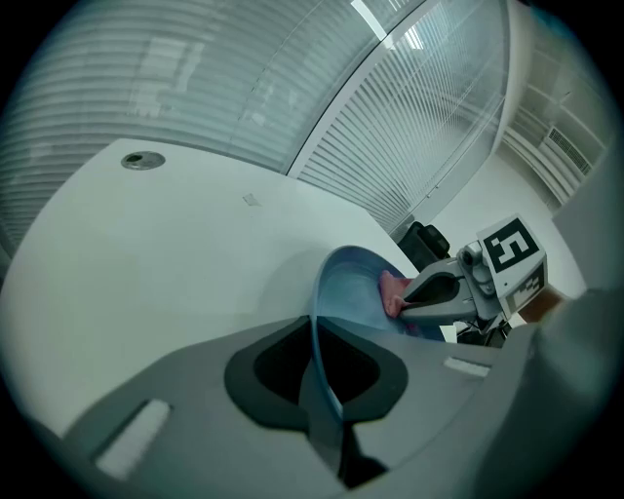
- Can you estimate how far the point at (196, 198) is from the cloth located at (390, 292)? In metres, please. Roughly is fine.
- 0.28 m
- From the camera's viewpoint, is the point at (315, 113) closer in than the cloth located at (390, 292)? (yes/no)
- no
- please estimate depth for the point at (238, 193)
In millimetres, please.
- 191 mm
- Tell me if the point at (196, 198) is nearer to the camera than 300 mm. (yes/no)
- yes
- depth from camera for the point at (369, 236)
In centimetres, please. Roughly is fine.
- 39 cm
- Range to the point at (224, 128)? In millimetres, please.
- 227 mm
